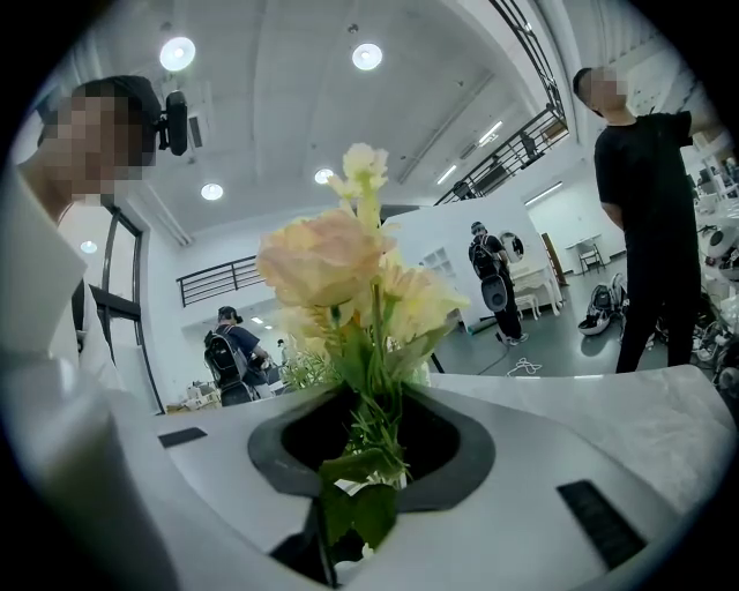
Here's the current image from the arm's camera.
(1) What depth would a depth sensor at the camera report for pixel x=476, y=389 in m? Return JSON.
Solution: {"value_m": 0.48}
(2) Depth of pixel x=400, y=184 minus depth of pixel x=534, y=285 in m? Return JSON.
Solution: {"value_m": 4.71}
(3) How much more remote from the camera is pixel x=448, y=238 than pixel x=529, y=341 in m? Return JSON.
Solution: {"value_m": 1.69}
(4) Pixel x=529, y=341 and pixel x=448, y=238: distance in m? Return JSON.
Solution: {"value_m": 2.53}
(5) Determine whether pixel x=441, y=248 or pixel x=472, y=165 is closer to the camera. Return JSON.
Solution: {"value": "pixel x=441, y=248"}
